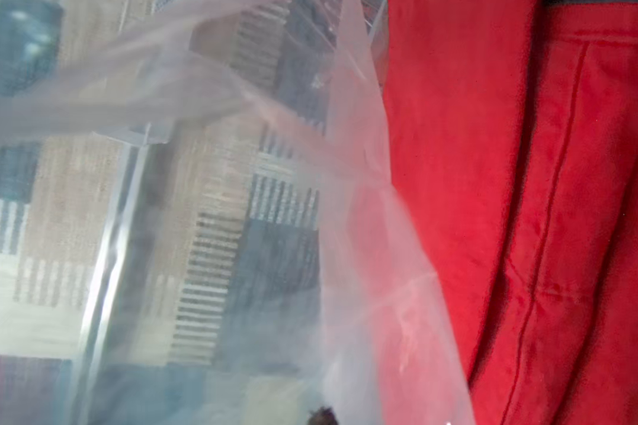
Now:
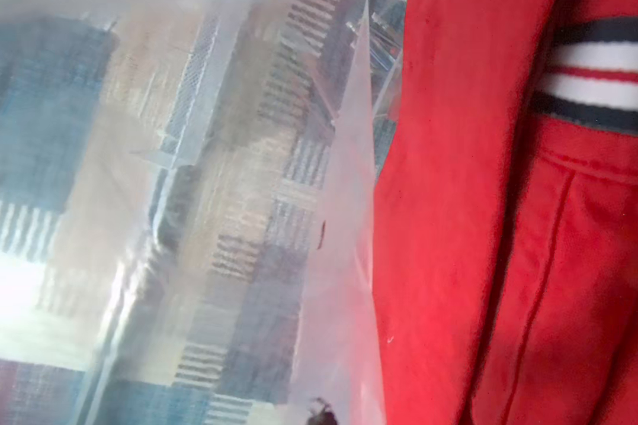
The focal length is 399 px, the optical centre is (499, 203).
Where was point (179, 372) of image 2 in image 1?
[171, 352]
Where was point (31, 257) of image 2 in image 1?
[0, 249]
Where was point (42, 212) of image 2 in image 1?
[6, 203]
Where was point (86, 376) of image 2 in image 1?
[75, 363]
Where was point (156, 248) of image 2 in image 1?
[134, 230]
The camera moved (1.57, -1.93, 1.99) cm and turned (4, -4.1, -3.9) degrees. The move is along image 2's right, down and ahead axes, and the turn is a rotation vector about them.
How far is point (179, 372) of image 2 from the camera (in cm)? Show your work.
In image 1: (171, 352)
Lens distortion: small, but non-square pixels can throw off triangulation
Depth: about 66.2 cm
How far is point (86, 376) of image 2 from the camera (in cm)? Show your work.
In image 1: (75, 363)
Lens distortion: small, but non-square pixels can throw off triangulation
Depth: about 62.9 cm
